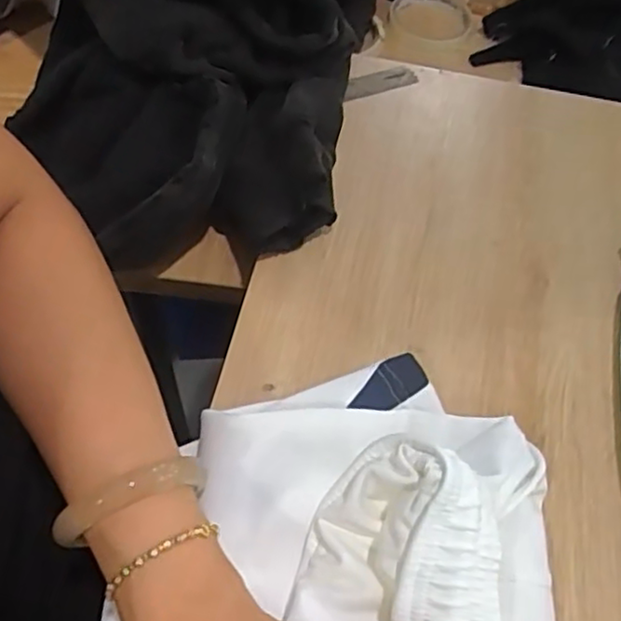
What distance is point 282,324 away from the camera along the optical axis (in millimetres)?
432

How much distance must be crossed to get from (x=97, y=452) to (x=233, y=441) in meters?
0.074

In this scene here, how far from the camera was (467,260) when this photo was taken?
462 mm

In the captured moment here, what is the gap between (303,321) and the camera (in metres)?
0.435

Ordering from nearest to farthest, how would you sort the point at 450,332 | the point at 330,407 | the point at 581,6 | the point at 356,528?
the point at 356,528 < the point at 330,407 < the point at 450,332 < the point at 581,6

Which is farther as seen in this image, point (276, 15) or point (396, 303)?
point (276, 15)

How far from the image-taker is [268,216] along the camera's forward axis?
0.444 meters

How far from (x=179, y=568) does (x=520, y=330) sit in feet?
0.861

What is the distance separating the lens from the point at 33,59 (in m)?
0.587

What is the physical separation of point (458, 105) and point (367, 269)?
0.615 ft

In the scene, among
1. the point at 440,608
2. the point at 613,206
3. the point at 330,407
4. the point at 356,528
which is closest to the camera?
the point at 440,608

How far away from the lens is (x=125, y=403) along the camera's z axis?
0.301 m

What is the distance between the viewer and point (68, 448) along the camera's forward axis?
0.291 meters

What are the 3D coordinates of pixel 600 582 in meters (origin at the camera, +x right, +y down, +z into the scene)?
(0.152, 0.142, 0.362)

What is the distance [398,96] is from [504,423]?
0.296m

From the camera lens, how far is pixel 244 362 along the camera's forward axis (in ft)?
1.350

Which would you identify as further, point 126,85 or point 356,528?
point 126,85

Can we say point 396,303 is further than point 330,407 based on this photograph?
Yes

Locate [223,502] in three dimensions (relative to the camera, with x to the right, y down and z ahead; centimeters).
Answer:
(-4.3, 9.3, 33.2)

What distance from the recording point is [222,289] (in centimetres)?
48.9

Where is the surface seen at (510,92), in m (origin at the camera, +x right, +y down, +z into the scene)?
(0.172, -0.188, 0.550)

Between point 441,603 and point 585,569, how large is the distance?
11.3 cm

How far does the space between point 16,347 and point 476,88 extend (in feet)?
1.395
